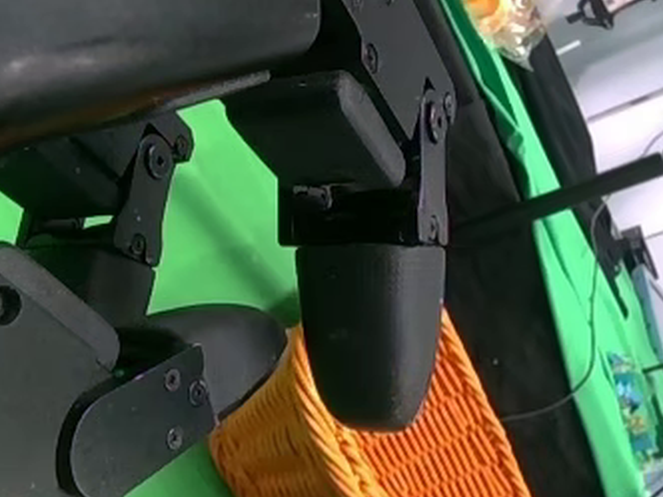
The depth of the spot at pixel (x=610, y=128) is 76.8 in.
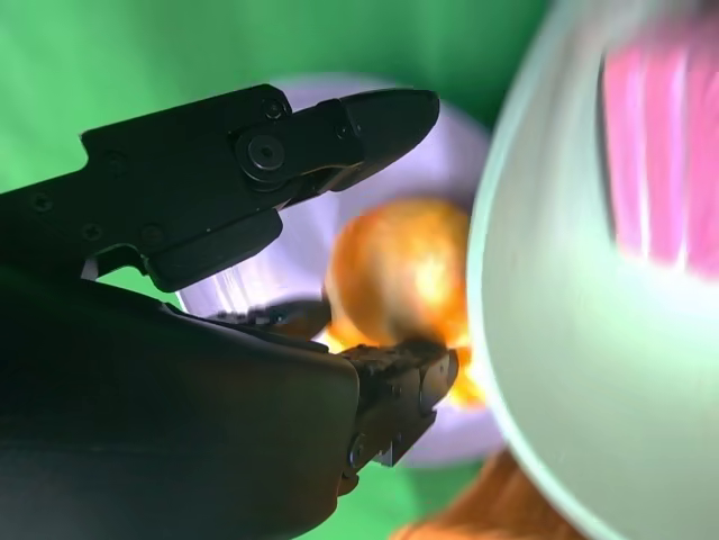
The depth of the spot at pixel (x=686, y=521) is 5.0 in.
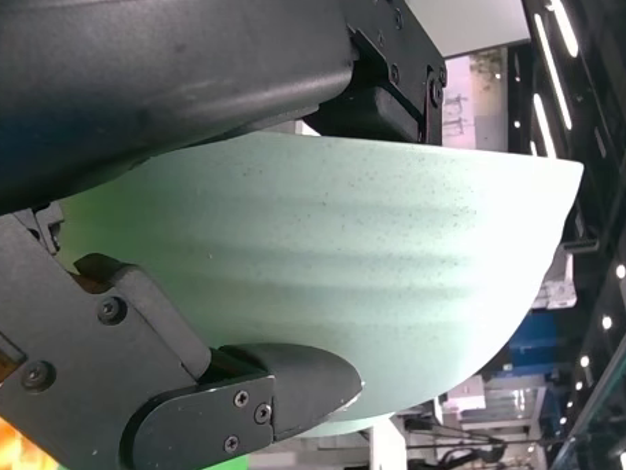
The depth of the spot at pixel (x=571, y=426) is 228.3 in.
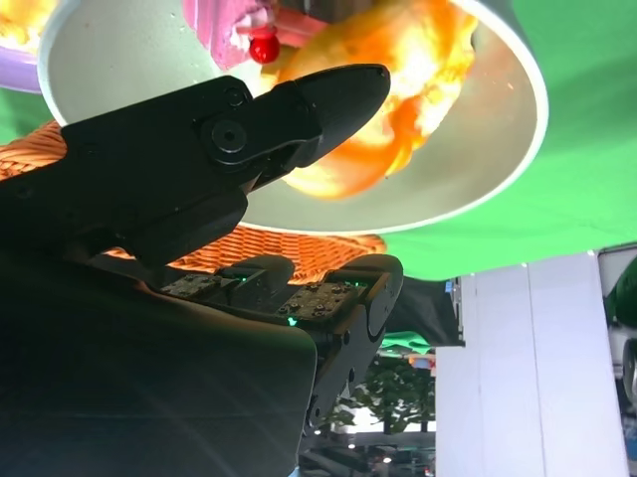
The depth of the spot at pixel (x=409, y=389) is 164.8 in.
